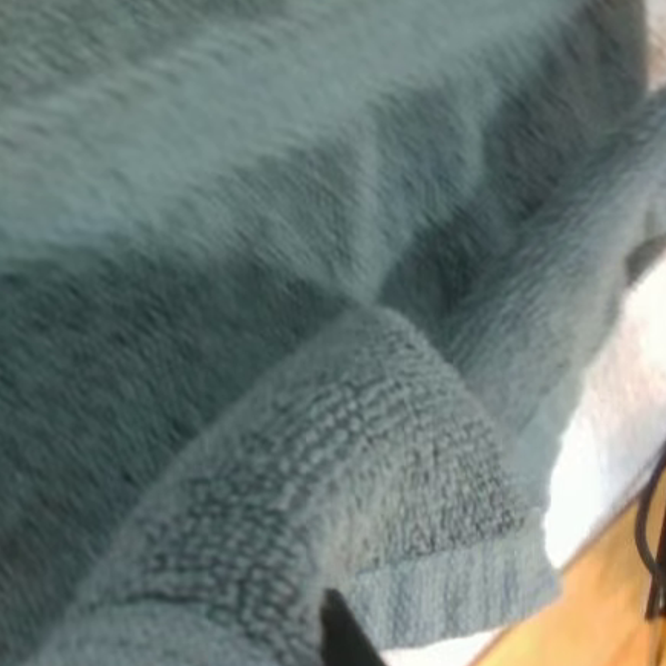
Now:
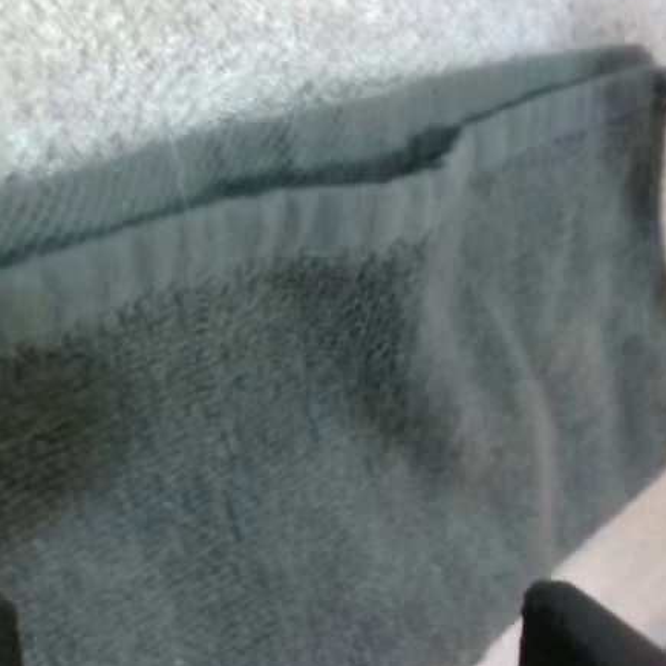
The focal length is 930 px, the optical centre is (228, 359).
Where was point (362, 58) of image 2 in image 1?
out of view
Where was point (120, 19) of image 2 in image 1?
out of view
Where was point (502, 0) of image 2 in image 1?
out of view
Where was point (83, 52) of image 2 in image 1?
out of view
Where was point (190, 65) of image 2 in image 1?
out of view
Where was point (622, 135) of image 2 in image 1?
out of view
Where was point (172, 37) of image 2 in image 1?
out of view
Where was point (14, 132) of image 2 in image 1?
out of view
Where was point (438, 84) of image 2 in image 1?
out of view
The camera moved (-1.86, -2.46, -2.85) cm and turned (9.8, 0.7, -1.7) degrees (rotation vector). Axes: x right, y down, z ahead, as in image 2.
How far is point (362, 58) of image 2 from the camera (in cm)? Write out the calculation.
Same point in image 1: out of view, so can't triangulate
Depth ≈ 20.6 cm
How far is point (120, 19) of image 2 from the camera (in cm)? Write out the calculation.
Same point in image 1: out of view, so can't triangulate
Depth ≈ 15.6 cm
